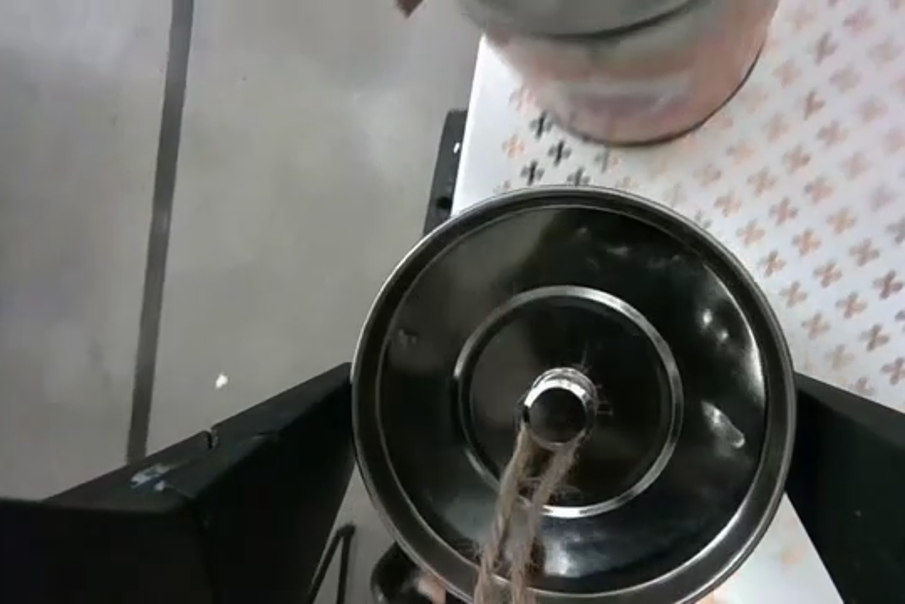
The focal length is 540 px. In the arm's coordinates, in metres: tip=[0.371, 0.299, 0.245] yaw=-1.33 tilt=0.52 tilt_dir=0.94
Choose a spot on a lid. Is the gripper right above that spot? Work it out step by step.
Lid: at (570, 319)
Where the gripper would land: (567, 402)
Gap right in the image ~ 0.004 m
Gap up in the image ~ 0.017 m
Image right, in the arm's axes = (cos(yaw), sin(yaw)) = (cos(-1.33), sin(-1.33)) = (0.238, -0.971)
Image up, in the arm's axes = (-sin(yaw), cos(yaw)) = (0.971, 0.238)
Move = gap right * image right + gap up * image up = 0.004 * (0.238, -0.971) + 0.017 * (0.971, 0.238) = (0.017, 0.000) m
New position = tip + move = (0.371, 0.299) + (0.017, 0.000) = (0.388, 0.299) m
Distance to move = sqrt(0.017**2 + 0.000**2) = 0.017 m
Lined up (within 0.02 m)? 0.017 < 0.02, so yes
